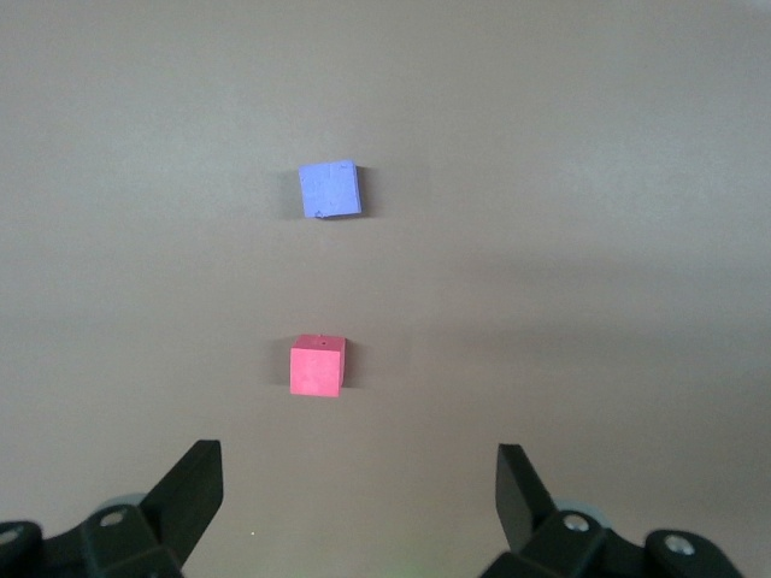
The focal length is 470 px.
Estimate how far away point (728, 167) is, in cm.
57.5
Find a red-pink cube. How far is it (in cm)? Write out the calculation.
Pixel: (317, 364)
Endpoints: (315, 396), (318, 335)
Size in the image = sqrt((318 - 315)^2 + (396 - 335)^2) = 61 px
True size ≈ 7.6 cm
Depth = focal length * true size / size in the image = 470 * 7.6 / 61 = 58.6 cm
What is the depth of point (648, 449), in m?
0.64
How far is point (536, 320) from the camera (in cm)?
61.1
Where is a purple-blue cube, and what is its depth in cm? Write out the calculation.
Pixel: (328, 183)
Endpoints: (326, 163), (333, 216)
Size in the image = sqrt((333 - 326)^2 + (216 - 163)^2) = 53 px
True size ≈ 5.9 cm
Depth = focal length * true size / size in the image = 470 * 5.9 / 53 = 52.3 cm
